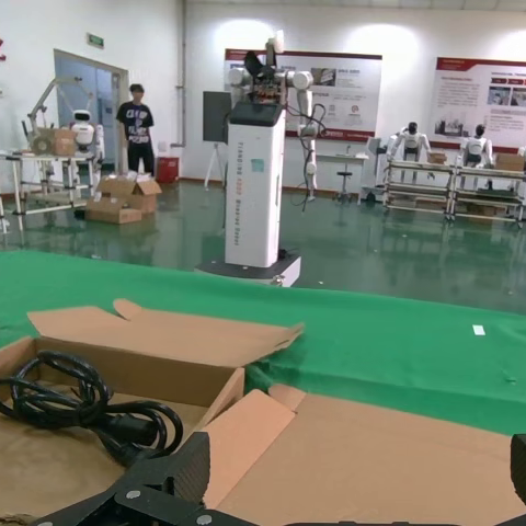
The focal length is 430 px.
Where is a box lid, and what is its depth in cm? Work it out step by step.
Position in the image: (207, 340)
Edges: (30, 312), (280, 348)
Size in pixels = √((280 - 30)² + (348 - 312)²) = 253 px
Real size ≈ 31.9 cm
Depth = focal length × real size / size in pixels = 430 × 31.9 / 253 = 54.2 cm
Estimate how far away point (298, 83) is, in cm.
255.5
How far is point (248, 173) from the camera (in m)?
2.522
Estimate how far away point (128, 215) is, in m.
4.729
